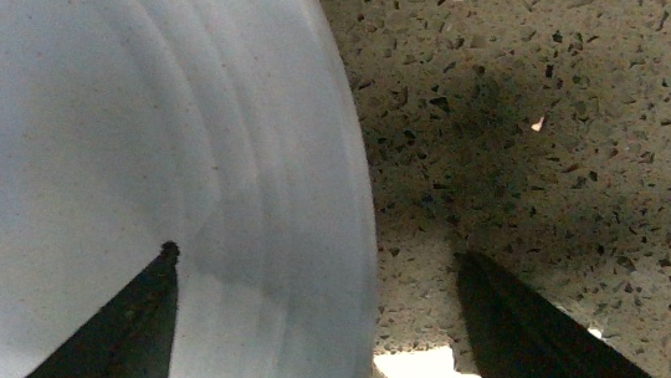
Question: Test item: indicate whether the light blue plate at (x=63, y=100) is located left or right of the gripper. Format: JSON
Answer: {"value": "left"}

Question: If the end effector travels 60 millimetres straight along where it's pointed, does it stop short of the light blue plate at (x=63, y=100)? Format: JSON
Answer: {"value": false}

